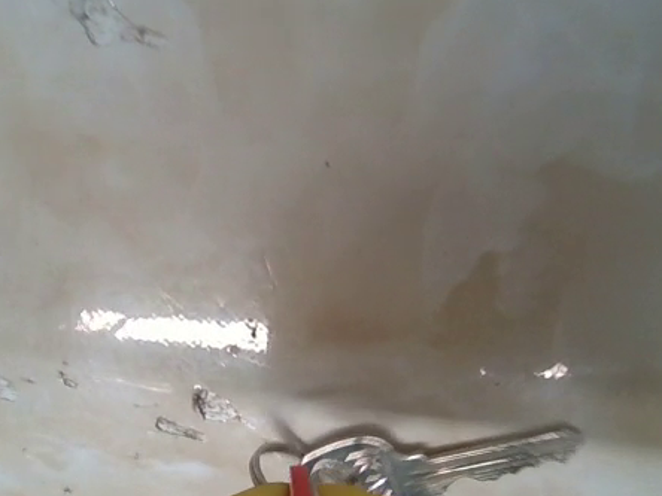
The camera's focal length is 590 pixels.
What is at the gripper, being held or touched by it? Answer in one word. Keys
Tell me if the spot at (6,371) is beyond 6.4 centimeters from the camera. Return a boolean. True
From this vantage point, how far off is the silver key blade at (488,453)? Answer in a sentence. The silver key blade at (488,453) sits 11.0 centimeters from the camera.
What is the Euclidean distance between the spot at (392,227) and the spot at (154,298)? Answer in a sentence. Measured in 3D, the distance from the spot at (392,227) to the spot at (154,298) is 4.7 centimeters.
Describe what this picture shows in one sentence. Silver keys on a ring are at the bottom edge beside something yellow and red, over a shiny, beige, marbled surface with chips and bright reflections.
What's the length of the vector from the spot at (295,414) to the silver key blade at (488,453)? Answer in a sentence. Between the spot at (295,414) and the silver key blade at (488,453), the distance is 3.7 centimeters.
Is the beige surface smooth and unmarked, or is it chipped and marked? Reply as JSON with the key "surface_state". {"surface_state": "chipped and marked"}
